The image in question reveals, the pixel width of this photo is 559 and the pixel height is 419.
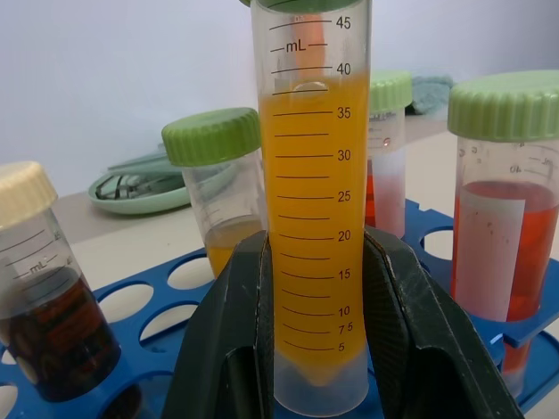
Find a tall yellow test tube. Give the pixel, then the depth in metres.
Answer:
(316, 172), 0.078 metres

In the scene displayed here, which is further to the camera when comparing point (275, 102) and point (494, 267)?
point (494, 267)

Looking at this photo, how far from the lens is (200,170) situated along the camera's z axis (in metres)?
0.126

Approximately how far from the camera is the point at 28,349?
0.380 feet

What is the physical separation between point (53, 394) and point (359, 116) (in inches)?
5.38

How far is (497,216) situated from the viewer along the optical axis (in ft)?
0.349

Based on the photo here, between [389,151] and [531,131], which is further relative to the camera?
[389,151]

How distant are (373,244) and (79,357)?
110mm

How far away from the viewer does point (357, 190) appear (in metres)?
0.082

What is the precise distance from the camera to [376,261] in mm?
78

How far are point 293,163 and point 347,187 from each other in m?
0.013

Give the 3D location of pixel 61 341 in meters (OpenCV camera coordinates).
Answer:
(-0.073, 0.045, 0.119)

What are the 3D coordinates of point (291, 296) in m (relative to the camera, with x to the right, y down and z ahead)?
(0.003, 0.022, 0.090)

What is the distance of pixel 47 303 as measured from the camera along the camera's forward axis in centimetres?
11.5

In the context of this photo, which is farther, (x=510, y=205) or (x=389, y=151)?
(x=389, y=151)

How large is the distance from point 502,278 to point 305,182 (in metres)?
0.079

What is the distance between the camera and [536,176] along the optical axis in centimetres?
10.0

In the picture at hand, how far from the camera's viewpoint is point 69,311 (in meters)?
0.121
